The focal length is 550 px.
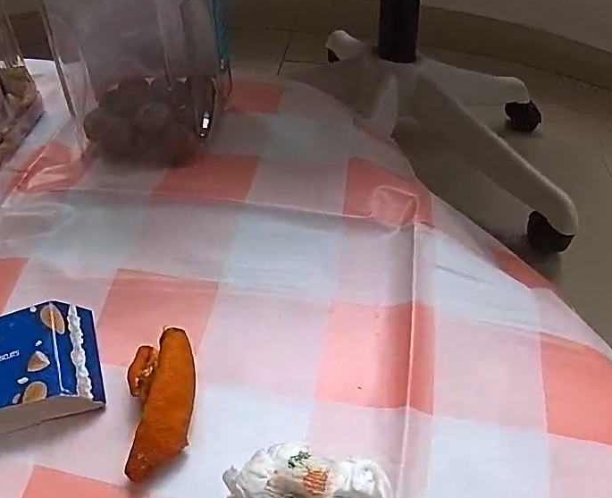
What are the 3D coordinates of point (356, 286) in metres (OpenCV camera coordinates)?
(0.025, 0.018, 0.276)

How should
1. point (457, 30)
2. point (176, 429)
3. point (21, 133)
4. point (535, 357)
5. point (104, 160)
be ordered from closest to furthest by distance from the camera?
point (176, 429) → point (535, 357) → point (104, 160) → point (21, 133) → point (457, 30)

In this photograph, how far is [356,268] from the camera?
11.16 inches

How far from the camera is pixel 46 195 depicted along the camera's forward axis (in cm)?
32.4

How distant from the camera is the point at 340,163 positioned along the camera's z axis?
347 mm

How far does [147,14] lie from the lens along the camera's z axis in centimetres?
28.3

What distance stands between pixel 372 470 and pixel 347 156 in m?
0.222

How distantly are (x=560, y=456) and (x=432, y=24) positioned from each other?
1.086 m

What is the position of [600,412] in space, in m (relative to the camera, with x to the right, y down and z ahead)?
(0.147, 0.068, 0.233)

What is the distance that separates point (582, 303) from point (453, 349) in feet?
1.569

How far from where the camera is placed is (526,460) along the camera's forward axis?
21.3cm

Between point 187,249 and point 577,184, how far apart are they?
2.416 ft

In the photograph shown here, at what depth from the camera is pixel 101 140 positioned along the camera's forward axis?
35.2 cm

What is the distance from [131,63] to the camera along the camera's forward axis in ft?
1.004

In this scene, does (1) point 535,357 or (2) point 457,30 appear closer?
(1) point 535,357

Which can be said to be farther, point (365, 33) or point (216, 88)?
point (365, 33)

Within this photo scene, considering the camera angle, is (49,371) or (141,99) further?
(141,99)

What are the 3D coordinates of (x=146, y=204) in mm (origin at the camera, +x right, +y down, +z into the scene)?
(-93, -28, 318)

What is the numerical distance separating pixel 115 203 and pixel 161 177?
3.4 centimetres

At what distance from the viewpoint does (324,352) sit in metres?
0.249

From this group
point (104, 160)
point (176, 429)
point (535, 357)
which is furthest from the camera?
point (104, 160)

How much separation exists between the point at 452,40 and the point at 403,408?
1.094 meters

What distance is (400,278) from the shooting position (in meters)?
0.278
